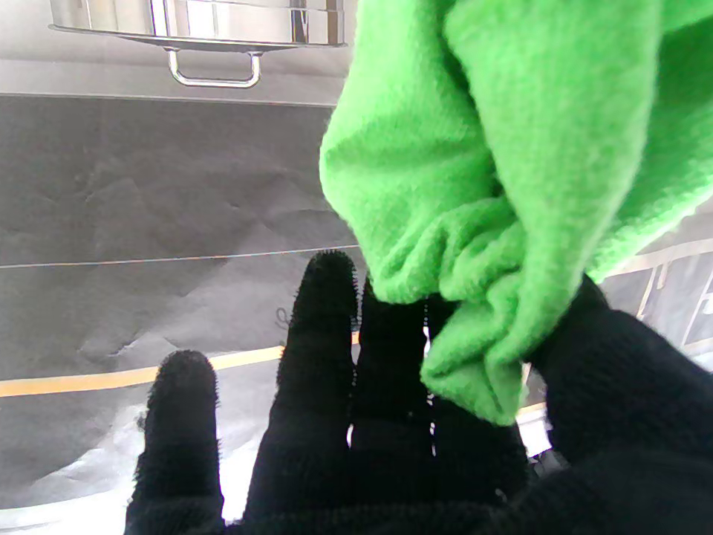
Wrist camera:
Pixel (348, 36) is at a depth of 455 millimetres.
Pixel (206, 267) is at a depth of 500 millimetres.
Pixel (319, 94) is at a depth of 467 millimetres.
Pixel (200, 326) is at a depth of 520 millimetres.
